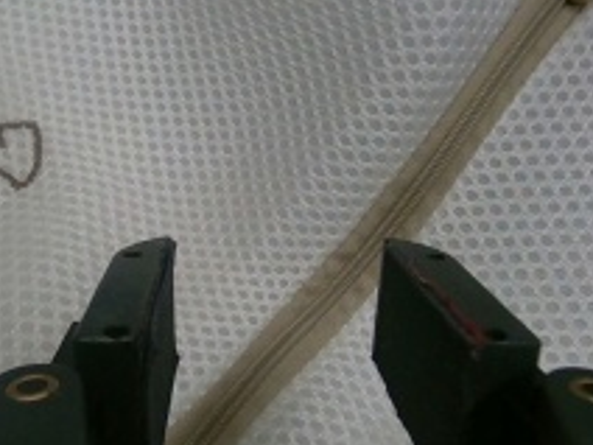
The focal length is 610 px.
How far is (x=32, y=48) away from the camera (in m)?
0.177

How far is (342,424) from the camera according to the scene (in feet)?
0.440

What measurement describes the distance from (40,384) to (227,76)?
133 mm

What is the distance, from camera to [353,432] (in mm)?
132

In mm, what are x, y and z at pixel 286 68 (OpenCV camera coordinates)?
(-4, -45, 183)

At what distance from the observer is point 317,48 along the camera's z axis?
18.3 cm

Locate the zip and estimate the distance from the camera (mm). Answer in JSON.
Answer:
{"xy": [406, 200], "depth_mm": 174}

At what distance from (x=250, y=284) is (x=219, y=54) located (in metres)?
0.072

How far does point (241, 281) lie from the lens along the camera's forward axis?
0.161 meters

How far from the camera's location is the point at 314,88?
0.598 ft

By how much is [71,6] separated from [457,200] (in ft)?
0.420

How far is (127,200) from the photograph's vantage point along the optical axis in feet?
0.546

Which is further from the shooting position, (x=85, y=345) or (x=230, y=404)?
(x=230, y=404)

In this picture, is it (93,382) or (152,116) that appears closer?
(93,382)

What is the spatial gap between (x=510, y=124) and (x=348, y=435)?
0.097 metres

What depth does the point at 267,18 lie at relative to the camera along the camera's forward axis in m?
0.185

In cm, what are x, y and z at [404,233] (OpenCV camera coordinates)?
(2.9, 0.3, 17.1)

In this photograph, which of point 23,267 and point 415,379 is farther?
point 23,267
